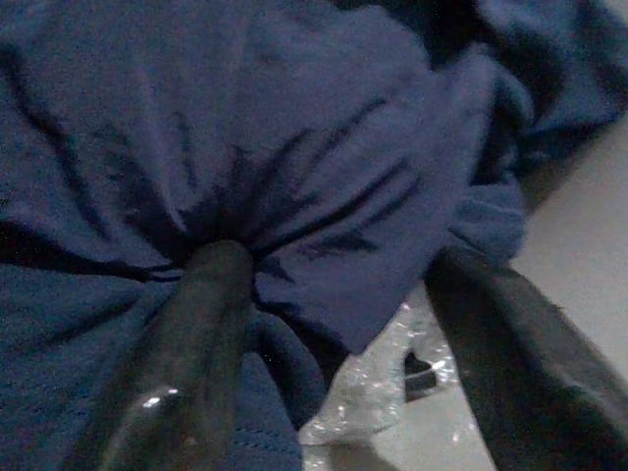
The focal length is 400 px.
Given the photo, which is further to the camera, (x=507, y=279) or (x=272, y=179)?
(x=272, y=179)

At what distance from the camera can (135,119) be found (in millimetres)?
95

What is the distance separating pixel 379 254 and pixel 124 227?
0.207 ft

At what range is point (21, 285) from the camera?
95 mm

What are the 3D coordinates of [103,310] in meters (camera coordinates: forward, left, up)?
(0.096, 0.052, -0.018)

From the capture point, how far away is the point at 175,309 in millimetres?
66

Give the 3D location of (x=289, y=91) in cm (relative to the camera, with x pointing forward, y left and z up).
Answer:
(10.1, 0.7, 3.6)

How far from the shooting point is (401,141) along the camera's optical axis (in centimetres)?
10.5

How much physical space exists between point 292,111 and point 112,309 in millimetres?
66

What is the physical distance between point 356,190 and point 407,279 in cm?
2.5

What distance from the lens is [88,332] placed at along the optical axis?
9.4cm

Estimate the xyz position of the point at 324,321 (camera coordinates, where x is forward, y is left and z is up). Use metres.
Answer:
(0.099, -0.001, -0.022)

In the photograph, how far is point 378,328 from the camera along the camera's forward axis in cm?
10.0

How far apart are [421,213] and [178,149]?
0.063 m

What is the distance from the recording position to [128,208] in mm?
97

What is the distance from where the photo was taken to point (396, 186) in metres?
0.103

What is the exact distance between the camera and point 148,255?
3.87 inches

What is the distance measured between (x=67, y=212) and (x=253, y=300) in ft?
0.165

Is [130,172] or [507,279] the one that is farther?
[130,172]

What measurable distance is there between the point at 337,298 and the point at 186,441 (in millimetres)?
49

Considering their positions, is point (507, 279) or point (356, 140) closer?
point (507, 279)
